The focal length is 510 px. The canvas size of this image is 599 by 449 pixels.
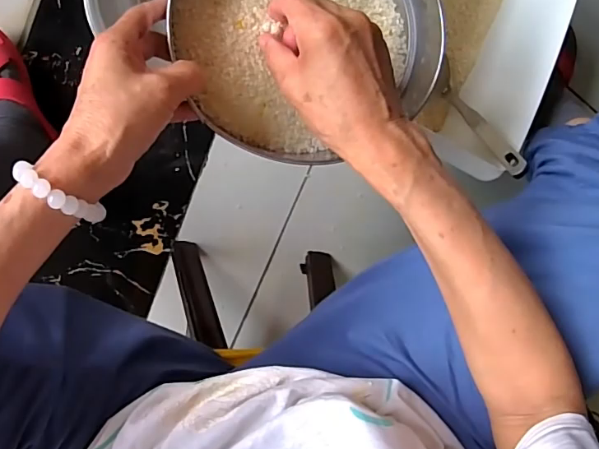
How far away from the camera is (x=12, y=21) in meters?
0.530

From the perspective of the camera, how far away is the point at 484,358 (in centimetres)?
31.4

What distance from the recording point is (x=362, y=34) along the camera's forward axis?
0.280m

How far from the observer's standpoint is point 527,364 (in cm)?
29.4

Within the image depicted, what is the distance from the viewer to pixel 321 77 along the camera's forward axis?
0.931ft

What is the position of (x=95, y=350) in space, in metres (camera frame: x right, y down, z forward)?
(-0.156, 0.096, 0.357)

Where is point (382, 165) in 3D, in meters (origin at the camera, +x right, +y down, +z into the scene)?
(0.049, -0.035, 0.291)

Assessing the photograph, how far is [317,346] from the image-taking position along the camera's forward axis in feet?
1.376

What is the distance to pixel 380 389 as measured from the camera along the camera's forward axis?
1.159 feet

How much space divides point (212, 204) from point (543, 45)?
45.8 cm

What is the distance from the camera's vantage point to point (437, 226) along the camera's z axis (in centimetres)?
29.5

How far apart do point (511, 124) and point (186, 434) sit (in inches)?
18.32

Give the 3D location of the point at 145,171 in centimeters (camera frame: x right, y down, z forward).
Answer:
(-19.3, -6.9, 61.7)

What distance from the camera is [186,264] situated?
61.8 cm
